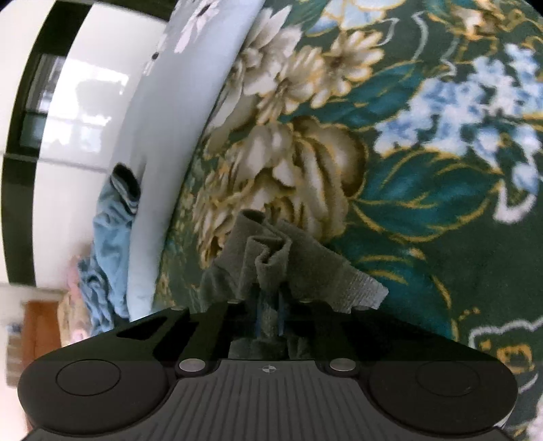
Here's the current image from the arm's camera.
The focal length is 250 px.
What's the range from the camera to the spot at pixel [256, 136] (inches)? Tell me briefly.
The distance from the camera to the spot at pixel [256, 136] is 9.9 inches.
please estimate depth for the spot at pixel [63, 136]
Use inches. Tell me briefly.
The camera is separated from the spot at pixel [63, 136] by 44.3 inches.
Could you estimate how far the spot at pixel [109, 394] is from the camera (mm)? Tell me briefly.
The range from the camera to the spot at pixel [109, 394] is 39 millimeters.
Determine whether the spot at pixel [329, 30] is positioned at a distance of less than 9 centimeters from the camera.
No
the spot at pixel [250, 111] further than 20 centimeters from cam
Yes
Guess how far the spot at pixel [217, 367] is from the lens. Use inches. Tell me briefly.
From where the picture was taken, the spot at pixel [217, 367] is about 2.2 inches away.
